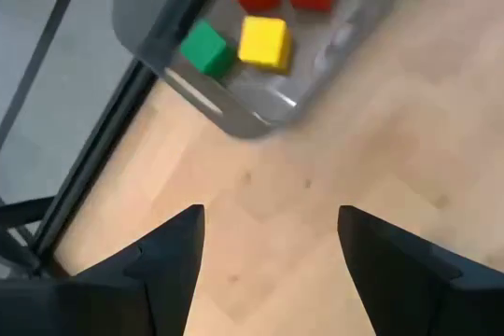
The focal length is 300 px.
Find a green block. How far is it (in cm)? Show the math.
Position in the image: (206, 50)
Edges: (190, 33), (227, 71)
Size in the image = sqrt((227 - 190)^2 + (71 - 33)^2) = 53 px
Real size ≈ 4.1 cm
Distance = focal length * real size / size in the image = 300 * 4.1 / 53 = 23.2 cm
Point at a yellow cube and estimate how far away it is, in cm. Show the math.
Position in the image: (264, 48)
Edges: (241, 38), (291, 47)
Size in the image = sqrt((291 - 241)^2 + (47 - 38)^2) = 51 px
Real size ≈ 3.8 cm
Distance = focal length * real size / size in the image = 300 * 3.8 / 51 = 22.4 cm
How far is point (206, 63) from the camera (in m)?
0.23
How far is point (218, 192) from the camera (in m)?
0.28
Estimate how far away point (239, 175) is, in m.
0.27
